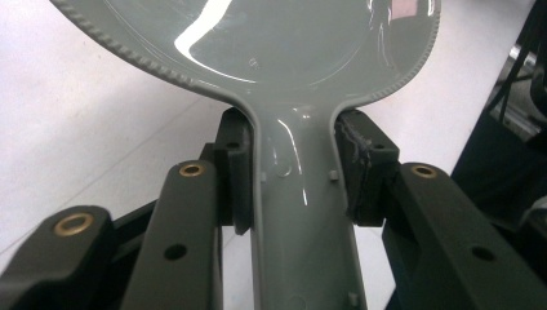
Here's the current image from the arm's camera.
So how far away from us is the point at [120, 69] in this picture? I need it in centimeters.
Close to 21.9 centimeters.

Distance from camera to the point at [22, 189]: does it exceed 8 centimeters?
yes

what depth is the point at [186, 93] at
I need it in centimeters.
It's about 22.1 centimeters away.

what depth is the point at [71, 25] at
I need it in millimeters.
The camera is 227 millimeters from the point at [71, 25].

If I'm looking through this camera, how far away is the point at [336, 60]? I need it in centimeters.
The depth is 13.2 centimeters.

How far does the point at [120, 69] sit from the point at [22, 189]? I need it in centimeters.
Roughly 10.7 centimeters in a straight line.

